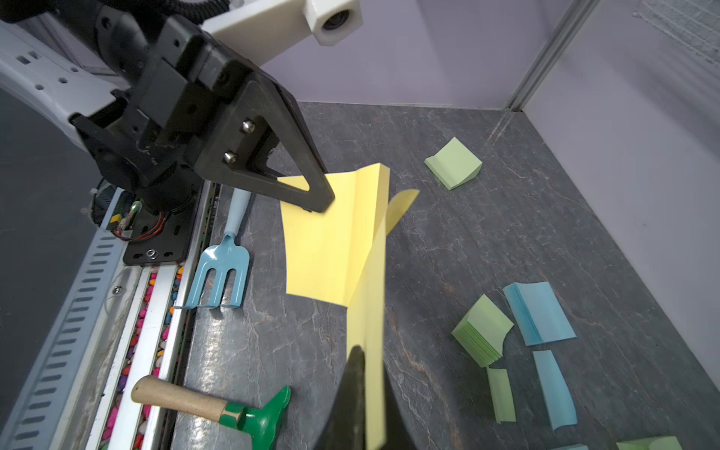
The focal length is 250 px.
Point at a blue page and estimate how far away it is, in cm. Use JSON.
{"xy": [556, 392], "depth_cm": 32.1}
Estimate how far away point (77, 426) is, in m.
0.247
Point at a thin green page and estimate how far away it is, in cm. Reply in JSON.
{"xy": [453, 164], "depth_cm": 49.1}
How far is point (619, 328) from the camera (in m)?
0.387
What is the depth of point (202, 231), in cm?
36.3
